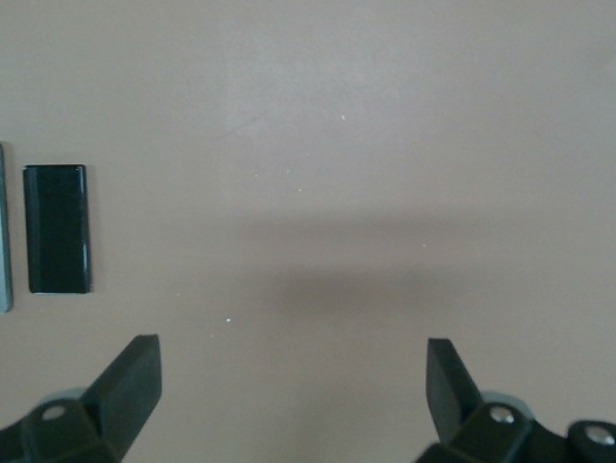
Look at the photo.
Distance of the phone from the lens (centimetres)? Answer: I'd estimate 54.3 cm.
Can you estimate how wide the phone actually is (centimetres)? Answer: The phone: about 7.6 cm.
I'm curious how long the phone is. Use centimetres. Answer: 15.6 cm end to end.
